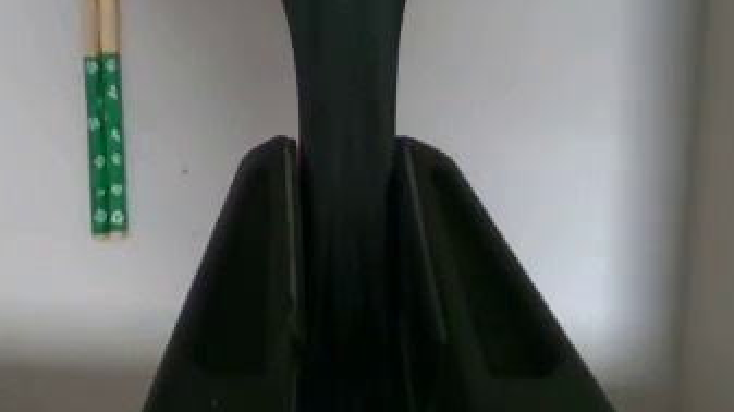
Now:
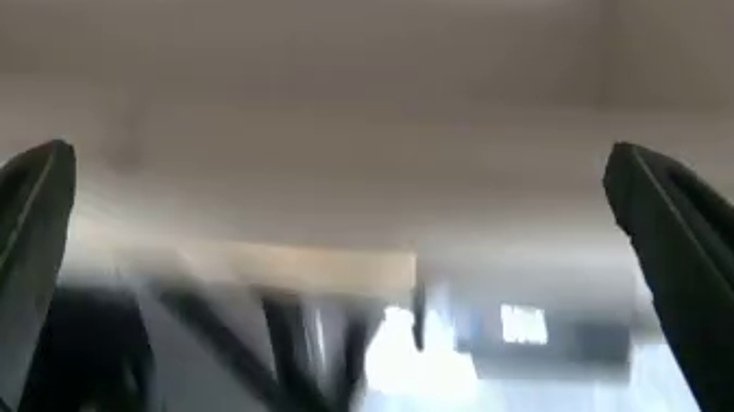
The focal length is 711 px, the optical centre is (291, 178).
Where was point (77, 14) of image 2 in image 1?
[65, 392]
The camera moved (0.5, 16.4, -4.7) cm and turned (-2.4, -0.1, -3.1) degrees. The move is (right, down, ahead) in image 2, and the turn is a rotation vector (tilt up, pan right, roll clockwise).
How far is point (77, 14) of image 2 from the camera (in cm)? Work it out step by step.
In image 1: (65, 392)
Lens distortion: small
Without the rotation = (65, 392) rotated by (2.4, 0.1, 3.1) degrees = (59, 348)
Shift in y = 348 − 14 = 334 px
Pixels from centre = 348 − 178 = 170 px
Depth = (focal length × move down − pixels from centre × move ahead) ÷ shift = (711 × 16.4 − 170 × (-4.7)) ÷ 334 = (11660.4 − (-799)) ÷ 334 = 12459.4 ÷ 334 = 37.3 cm
